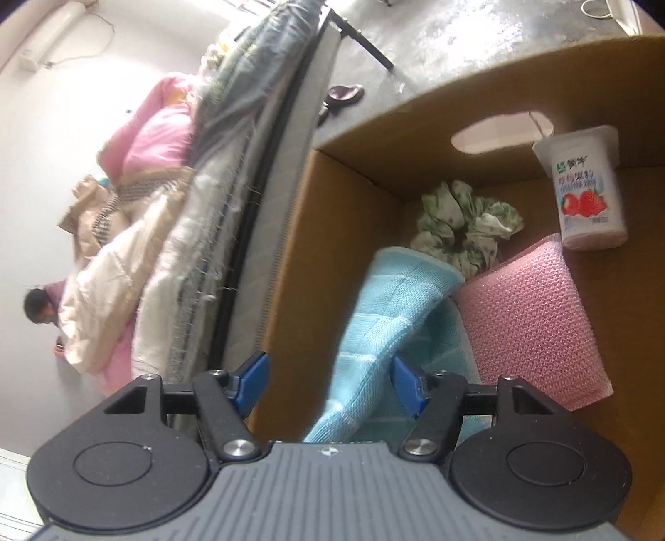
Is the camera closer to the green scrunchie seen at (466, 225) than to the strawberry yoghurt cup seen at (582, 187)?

no

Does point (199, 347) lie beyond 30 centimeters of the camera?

yes

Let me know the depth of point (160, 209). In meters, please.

approx. 0.563 meters

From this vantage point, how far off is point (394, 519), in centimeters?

approx. 3.8 centimeters

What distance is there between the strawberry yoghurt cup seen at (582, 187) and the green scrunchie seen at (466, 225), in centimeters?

approx. 9.5 centimeters

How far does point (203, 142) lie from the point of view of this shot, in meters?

approx. 0.570 meters

